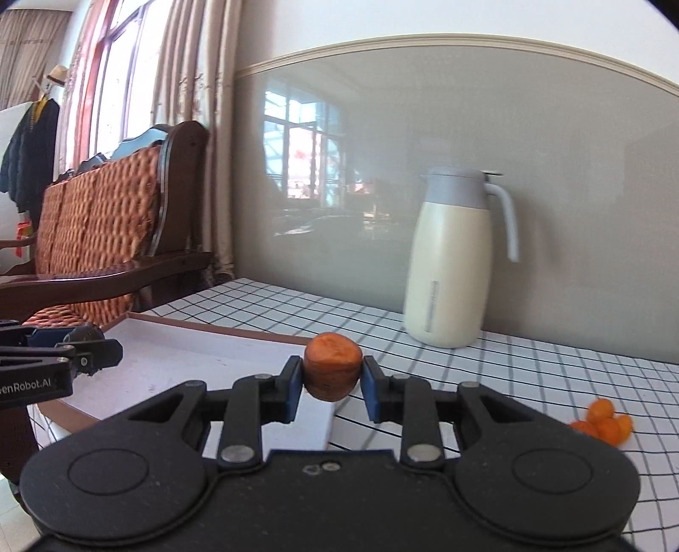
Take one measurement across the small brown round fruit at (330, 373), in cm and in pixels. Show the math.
Actual size ≈ 3.1 cm
Opposite edges: (326, 400), (336, 333)
Size in pixels = sqrt((336 - 326)^2 + (400 - 333)^2) = 68 px
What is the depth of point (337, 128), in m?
0.61
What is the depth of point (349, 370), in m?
0.13
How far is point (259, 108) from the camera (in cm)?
68.6
